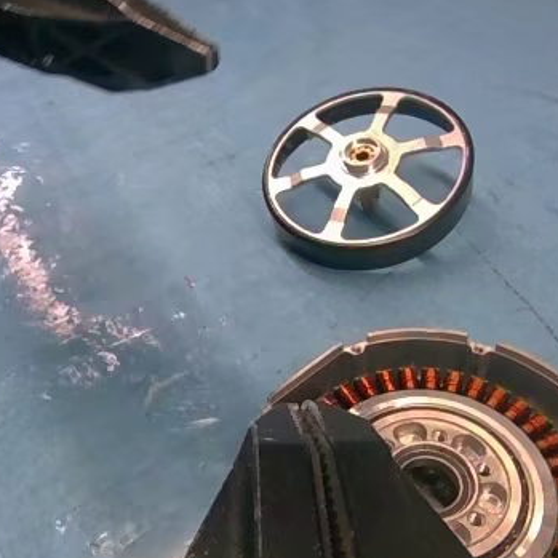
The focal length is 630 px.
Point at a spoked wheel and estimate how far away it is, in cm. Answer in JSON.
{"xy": [360, 163], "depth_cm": 24.3}
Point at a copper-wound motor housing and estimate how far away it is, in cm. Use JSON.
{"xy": [502, 443], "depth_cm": 16.1}
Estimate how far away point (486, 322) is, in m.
0.217
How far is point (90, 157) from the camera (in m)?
0.317
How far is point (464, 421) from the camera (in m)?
0.166
